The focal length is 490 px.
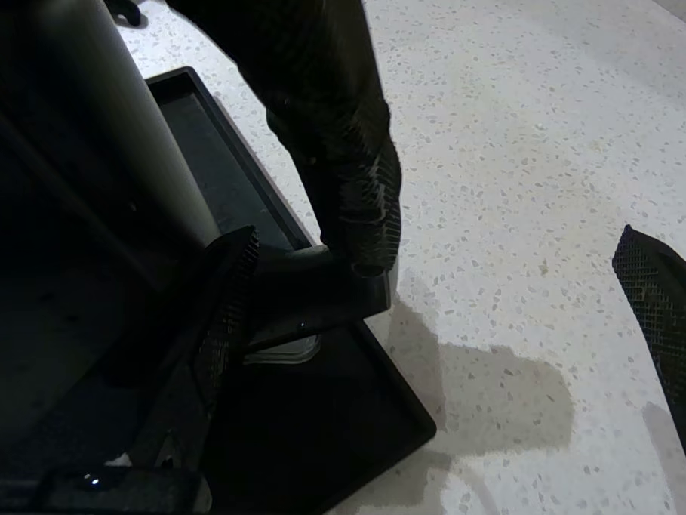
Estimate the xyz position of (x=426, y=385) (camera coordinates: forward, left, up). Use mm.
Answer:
(208, -36, -56)

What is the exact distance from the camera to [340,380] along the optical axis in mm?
195

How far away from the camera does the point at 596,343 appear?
0.213 meters

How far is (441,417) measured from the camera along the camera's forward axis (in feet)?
0.659

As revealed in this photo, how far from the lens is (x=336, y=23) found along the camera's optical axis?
0.071 metres

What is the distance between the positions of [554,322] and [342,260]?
0.434ft

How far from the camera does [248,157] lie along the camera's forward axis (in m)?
0.246

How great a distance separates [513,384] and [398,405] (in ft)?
0.180

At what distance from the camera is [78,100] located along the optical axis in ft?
0.299

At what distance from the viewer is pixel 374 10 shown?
35.2cm

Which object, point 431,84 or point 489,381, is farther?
point 431,84

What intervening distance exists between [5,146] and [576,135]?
0.288 metres

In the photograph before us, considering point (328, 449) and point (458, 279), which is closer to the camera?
point (328, 449)

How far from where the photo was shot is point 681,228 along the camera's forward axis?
24.6 centimetres

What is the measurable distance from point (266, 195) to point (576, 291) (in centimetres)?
15.8

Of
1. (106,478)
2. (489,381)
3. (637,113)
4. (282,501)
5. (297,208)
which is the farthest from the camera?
(637,113)

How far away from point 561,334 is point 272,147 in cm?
17.3

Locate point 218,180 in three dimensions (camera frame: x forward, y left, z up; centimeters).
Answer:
(24.3, 5.9, 3.7)

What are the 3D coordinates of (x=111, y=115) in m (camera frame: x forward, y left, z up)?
(0.098, 0.043, 0.027)

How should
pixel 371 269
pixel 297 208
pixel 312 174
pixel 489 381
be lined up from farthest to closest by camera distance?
pixel 297 208
pixel 489 381
pixel 371 269
pixel 312 174

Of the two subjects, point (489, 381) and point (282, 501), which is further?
point (489, 381)

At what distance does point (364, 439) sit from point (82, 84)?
5.79 inches

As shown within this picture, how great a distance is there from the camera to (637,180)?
0.869 ft
